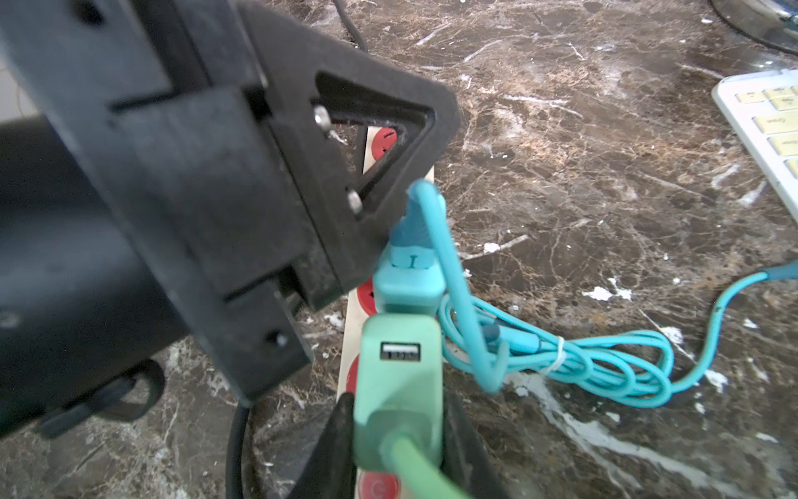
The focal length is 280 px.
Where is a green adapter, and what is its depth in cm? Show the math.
Location: (400, 368)
Edges: (355, 392), (442, 393)
Size in pixels = sqrt((442 - 355)^2 + (393 - 392)^2) = 87 px
Physical size: about 2.4 cm
Distance = focal length * physical size / size in pixels = 280 * 2.4 / 87 = 7.7 cm
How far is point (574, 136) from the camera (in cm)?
20.3
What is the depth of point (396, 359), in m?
0.081
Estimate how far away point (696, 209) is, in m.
0.169
